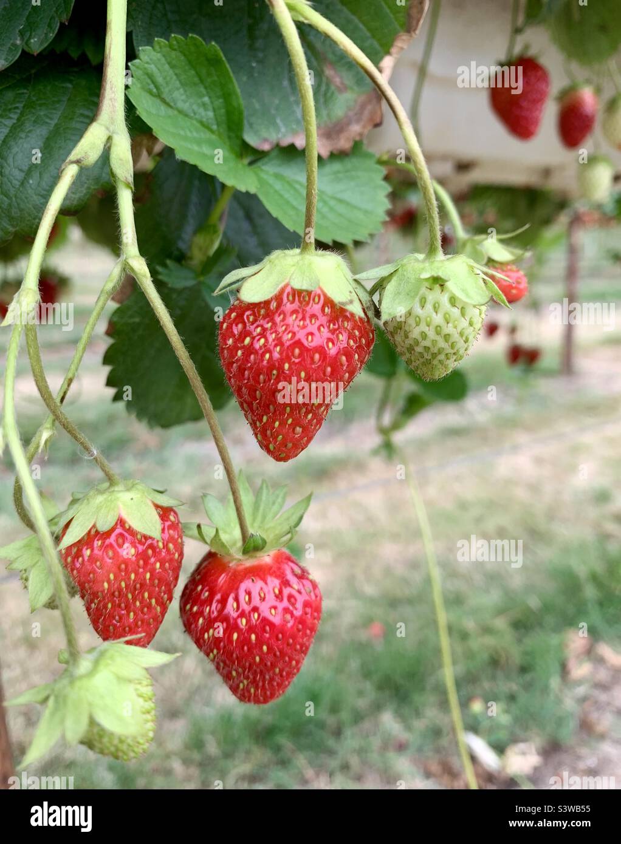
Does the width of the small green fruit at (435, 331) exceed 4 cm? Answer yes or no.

No.

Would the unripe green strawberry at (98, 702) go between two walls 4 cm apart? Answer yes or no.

Yes.

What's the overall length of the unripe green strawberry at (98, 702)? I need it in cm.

3.9 cm.

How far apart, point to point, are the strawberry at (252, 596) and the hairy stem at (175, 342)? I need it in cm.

9.5 cm.

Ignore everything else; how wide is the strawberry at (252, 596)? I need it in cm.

3.7 cm.

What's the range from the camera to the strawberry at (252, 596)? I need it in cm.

31.6 cm.

